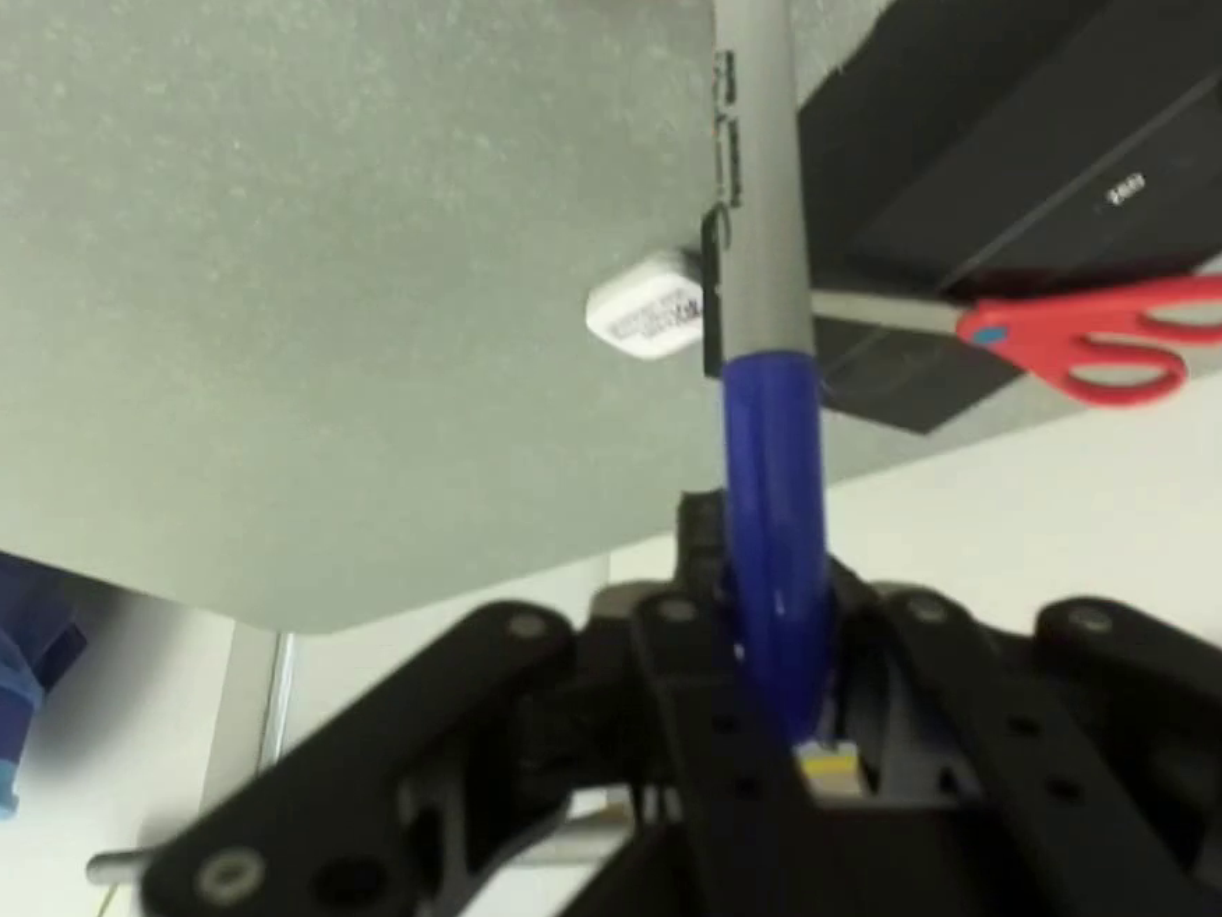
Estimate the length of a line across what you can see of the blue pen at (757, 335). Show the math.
Real span ≈ 1.2 cm
Opposite edges: (721, 338), (812, 332)
Span in the image = √((812 − 721)² + (338 − 332)²) = 91 px
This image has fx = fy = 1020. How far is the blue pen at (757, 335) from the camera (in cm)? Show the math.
Depth = focal length × real span / span in the image = 1020 × 1.2 / 91 = 13.5 cm
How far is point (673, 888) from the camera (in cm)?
8.4
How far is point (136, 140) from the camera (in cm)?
39.8
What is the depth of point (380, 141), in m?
0.390
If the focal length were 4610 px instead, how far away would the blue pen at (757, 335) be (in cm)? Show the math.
Depth = focal length × real span / span in the image = 4610 × 1.2 / 91 = 60.8 cm
